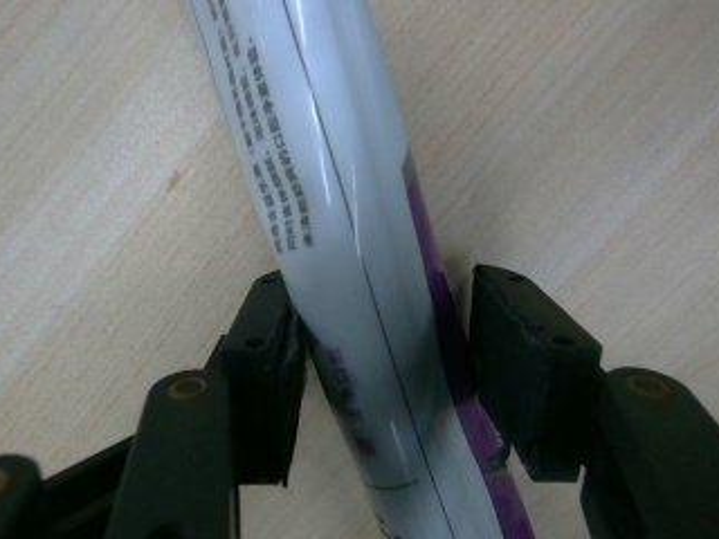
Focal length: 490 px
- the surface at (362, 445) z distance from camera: 8.9 cm.
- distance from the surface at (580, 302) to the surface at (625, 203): 2.5 cm.
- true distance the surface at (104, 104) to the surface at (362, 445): 8.6 cm.
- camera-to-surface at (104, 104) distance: 9.9 cm.
